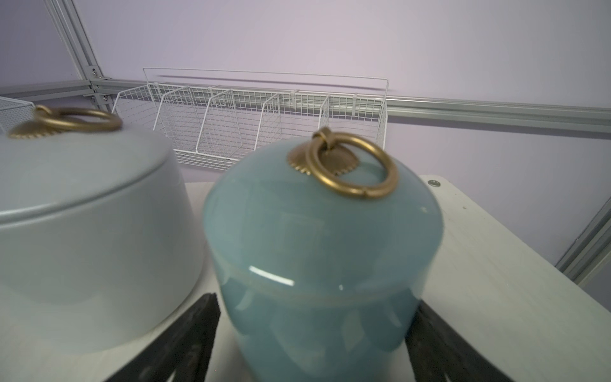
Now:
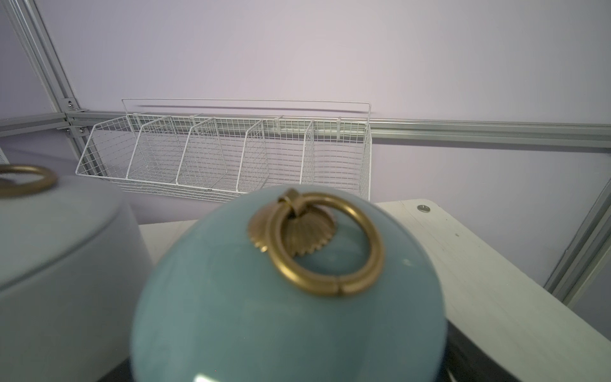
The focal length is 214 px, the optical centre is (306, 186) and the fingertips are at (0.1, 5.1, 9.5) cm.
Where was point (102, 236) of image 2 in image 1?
[160, 173]
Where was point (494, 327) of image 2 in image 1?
[487, 281]
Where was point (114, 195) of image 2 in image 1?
[165, 143]
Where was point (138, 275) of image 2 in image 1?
[180, 217]
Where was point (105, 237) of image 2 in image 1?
[161, 173]
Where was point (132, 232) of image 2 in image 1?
[177, 177]
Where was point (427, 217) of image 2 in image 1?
[436, 191]
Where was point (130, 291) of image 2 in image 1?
[176, 227]
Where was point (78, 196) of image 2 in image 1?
[138, 139]
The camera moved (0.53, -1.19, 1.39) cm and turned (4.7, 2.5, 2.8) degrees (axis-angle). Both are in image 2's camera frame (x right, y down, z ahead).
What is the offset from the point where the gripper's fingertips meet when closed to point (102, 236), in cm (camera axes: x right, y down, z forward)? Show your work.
In image 1: (160, 173)
Lens distortion: small
With the camera's turn undone = (160, 173) rotated by (-4.7, -2.5, -2.8) degrees = (146, 198)
Parallax in x = 146 - 102 = 44 px
Pixels from centre = 146 - 306 = -160 px
Depth = (focal length * move right - pixels from centre * move ahead) / parallax = (214 * 0.53 - (-160) * 1.39) / 44 = (113.42 - (-222.4)) / 44 = 335.82 / 44 = 7.6 cm
Right of the camera = (x - centre x) * depth / focal length = (102 - 306) * 7.6 / 214 = -7.2 cm
Down from the camera = (y - centre y) * depth / focal length = (236 - 186) * 7.6 / 214 = 1.8 cm
Offset = (right, down, depth) - fingertips = (-7.2, 1.8, 7.6) - (0.1, 5.1, 9.5) = (-7.3, -3.3, -1.9) cm
Is that point where the fingertips would close? no
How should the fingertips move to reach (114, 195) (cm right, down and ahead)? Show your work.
In image 1: (165, 143)
Lens distortion: small
With the camera's turn undone = (165, 143) rotated by (-4.7, -2.5, -2.8) degrees = (151, 167)
Parallax in x = 151 - 114 = 37 px
Pixels from centre = 151 - 306 = -155 px
Depth = (focal length * move right - pixels from centre * move ahead) / parallax = (214 * 0.53 - (-155) * 1.39) / 37 = (113.42 - (-215.45)) / 37 = 328.87 / 37 = 8.9 cm
Right of the camera = (x - centre x) * depth / focal length = (114 - 306) * 8.9 / 214 = -8.0 cm
Down from the camera = (y - centre y) * depth / focal length = (195 - 186) * 8.9 / 214 = 0.4 cm
Offset = (right, down, depth) - fingertips = (-8.0, 0.4, 8.9) - (0.1, 5.1, 9.5) = (-8.1, -4.7, -0.6) cm
Is that point where the fingertips would close? no
